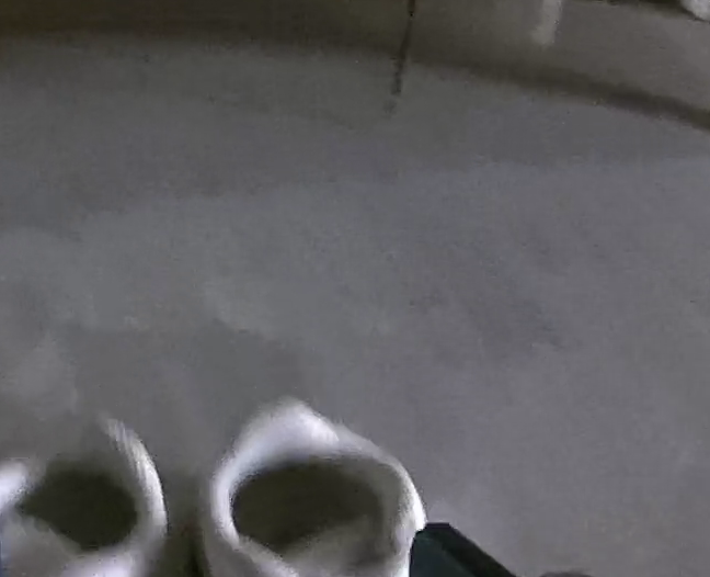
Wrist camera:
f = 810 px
<question>Which is further off, the surface at 610,448 or the surface at 50,66? Answer in JSON.</question>
<answer>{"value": "surface at 50,66"}</answer>
<question>Tell me how far into the scene the surface at 10,475 sits, measured from the camera. (in millimeters) Answer in JSON.</question>
<answer>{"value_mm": 219}</answer>
<question>How far from the camera would you say the surface at 359,364 is (millimeters)? Answer in JSON.</question>
<answer>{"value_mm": 342}</answer>
